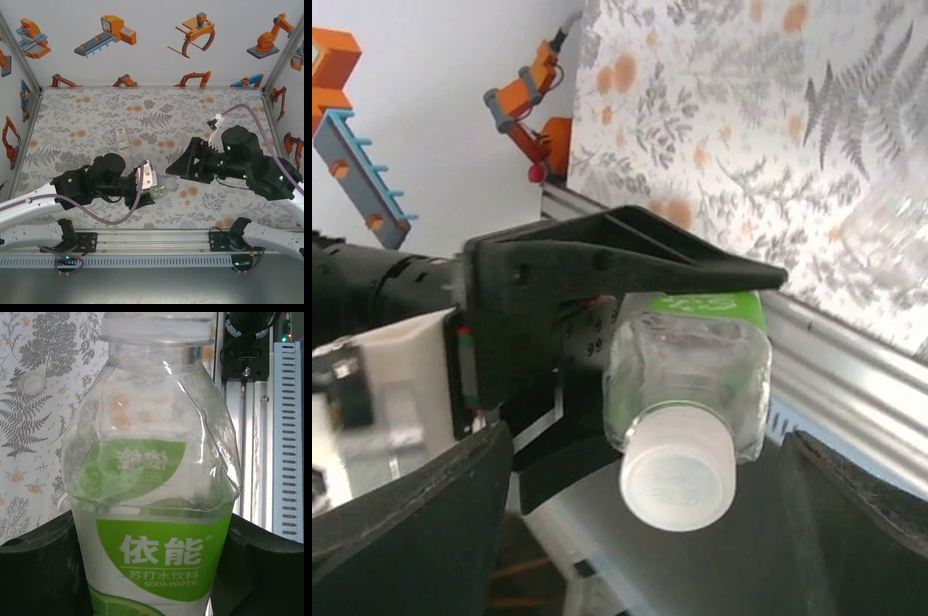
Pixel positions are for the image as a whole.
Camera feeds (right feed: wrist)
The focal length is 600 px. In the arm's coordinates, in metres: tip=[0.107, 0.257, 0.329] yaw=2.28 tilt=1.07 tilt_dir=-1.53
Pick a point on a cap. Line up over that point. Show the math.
Cap: at (680, 482)
Where the gripper would land: (687, 426)
Offset right in the image ~ 0.000 m
Offset up in the image ~ -0.015 m
Image right, in the arm's axes = (cos(yaw), sin(yaw)) = (cos(2.28), sin(2.28)) = (-0.651, 0.759)
Image up, in the arm's axes = (-sin(yaw), cos(yaw)) = (-0.759, -0.651)
Move = offset right * image right + offset up * image up = 0.000 * (-0.651, 0.759) + (-0.015) * (-0.759, -0.651) = (0.011, 0.010) m
Target = tip + move = (0.107, 0.257) + (0.011, 0.010) = (0.118, 0.267) m
Length of the move = sqrt(0.011**2 + 0.010**2) = 0.015 m
Lined up already (within 0.02 m)? 0.015 < 0.02, so yes
